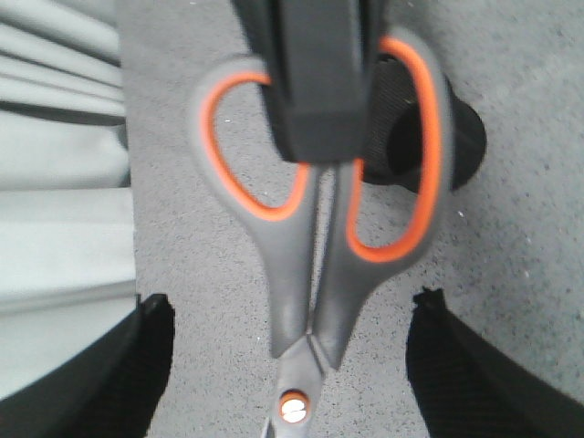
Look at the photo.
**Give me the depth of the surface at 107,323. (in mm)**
The range from the camera to the surface at 107,323 is 540 millimeters.

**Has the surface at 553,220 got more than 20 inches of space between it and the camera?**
Nope.

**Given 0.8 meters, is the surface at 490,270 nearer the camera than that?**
Yep.

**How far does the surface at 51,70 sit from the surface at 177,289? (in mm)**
From the surface at 177,289 to the surface at 51,70 it is 317 millimeters.

